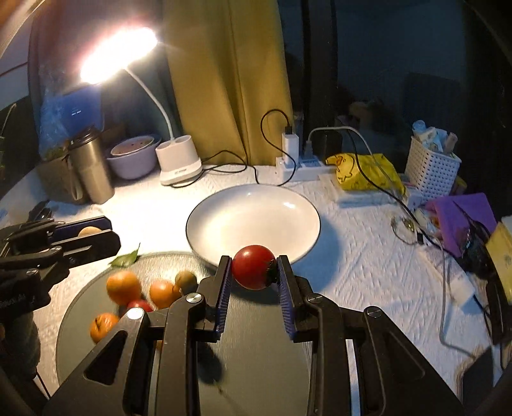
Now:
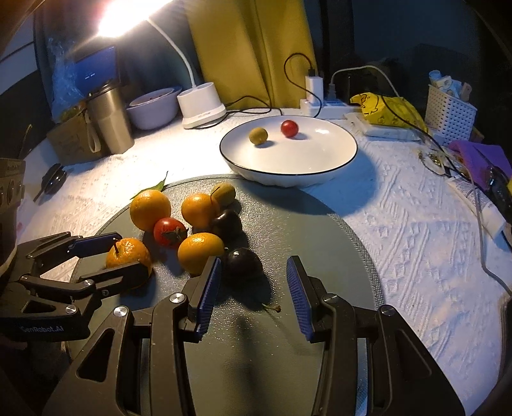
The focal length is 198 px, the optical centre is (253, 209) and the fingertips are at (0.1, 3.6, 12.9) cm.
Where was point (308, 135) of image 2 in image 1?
[273, 212]
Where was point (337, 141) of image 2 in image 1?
[302, 218]
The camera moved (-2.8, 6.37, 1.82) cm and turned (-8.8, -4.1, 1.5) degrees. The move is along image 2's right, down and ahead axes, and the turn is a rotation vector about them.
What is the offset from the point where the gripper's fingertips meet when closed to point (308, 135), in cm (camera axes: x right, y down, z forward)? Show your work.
Match in image 1: (273, 212)
Lens distortion: too large to triangulate
Depth by eye ~ 28.2 cm
Right of the camera ~ 8.4 cm
Down from the camera ~ -11.3 cm
Offset = (right, down, depth) - fingertips = (8.4, -11.3, 28.2) - (0.1, 3.6, 12.9) = (8.3, -14.9, 15.3) cm
Between the fingers? no
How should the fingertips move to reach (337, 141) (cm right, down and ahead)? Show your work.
Match in image 1: (302, 218)
Lens distortion: too large to triangulate
Depth by eye ~ 24.7 cm
Right of the camera ~ 11.8 cm
Down from the camera ~ -9.5 cm
Offset = (right, down, depth) - fingertips = (11.8, -9.5, 24.7) - (0.1, 3.6, 12.9) = (11.7, -13.1, 11.8) cm
Between the fingers? no
